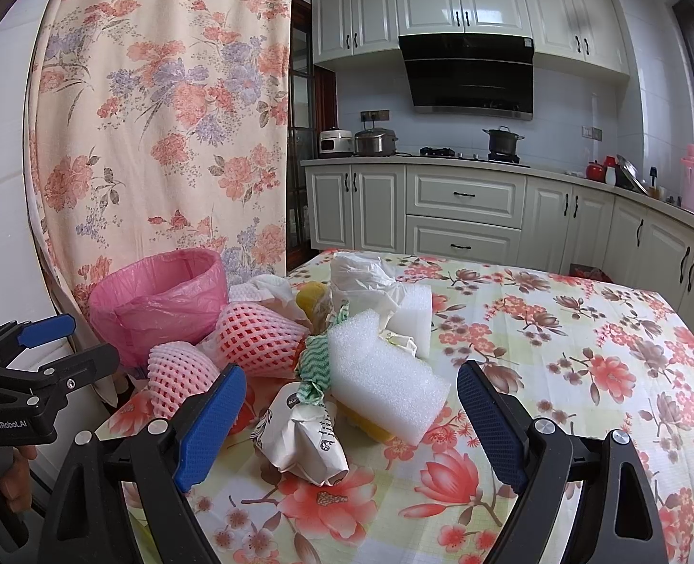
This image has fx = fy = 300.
how far the crumpled printed paper wrapper located at column 303, row 442 from the green-white cloth located at column 320, row 365
About 62mm.
I'd like to know which is nearer the camera: the green-white cloth located at column 320, row 365 or the white plastic bag located at column 360, row 274.
The green-white cloth.
I want to know how far the white foam block located at column 380, row 384 is from the flowered table located at column 566, row 356.
About 261mm.
Report the depth value at the white foam block located at column 380, row 384.
About 198mm.
How much more remote from the camera is the spot at pixel column 447, row 199 than the spot at pixel column 134, row 180?
About 1219mm.
Measure how far the spot at pixel column 518, row 220 and the pink bag located at column 159, row 303 are from each other.
About 1750mm.
